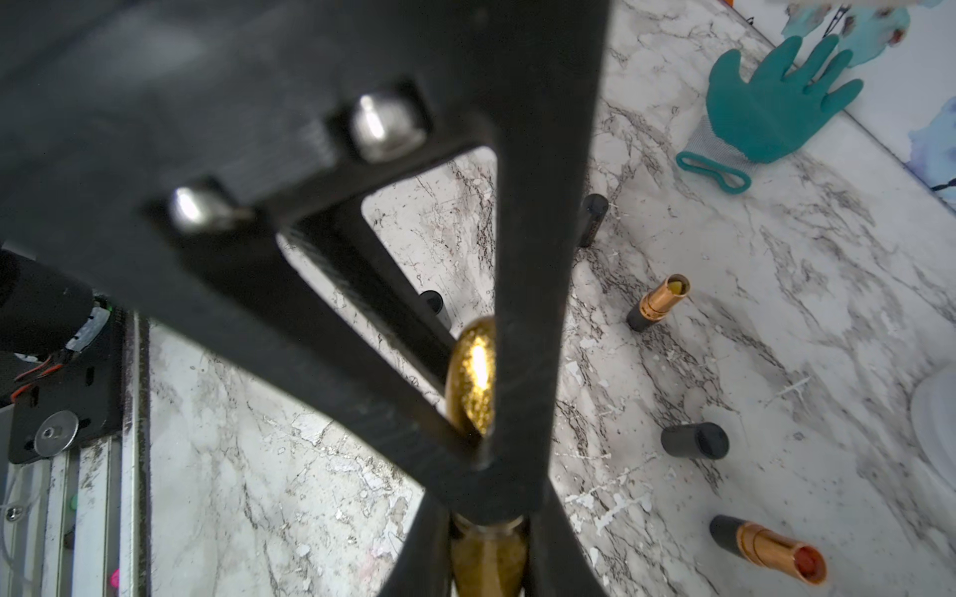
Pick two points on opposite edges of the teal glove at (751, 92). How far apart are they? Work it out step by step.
True size ~ 12.4 cm
Opposite edges: (720, 57), (799, 147)
Apparent size = sqrt((799 - 720)**2 + (147 - 57)**2) = 120 px
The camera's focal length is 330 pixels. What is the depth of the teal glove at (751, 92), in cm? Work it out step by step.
Distance = focal length * true size / apparent size = 330 * 12.4 / 120 = 34.1 cm
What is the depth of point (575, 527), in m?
0.223
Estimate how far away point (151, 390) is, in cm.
26.7
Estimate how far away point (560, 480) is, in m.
0.234
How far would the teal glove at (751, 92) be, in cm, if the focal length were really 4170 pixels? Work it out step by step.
Distance = focal length * true size / apparent size = 4170 * 12.4 / 120 = 430.9 cm
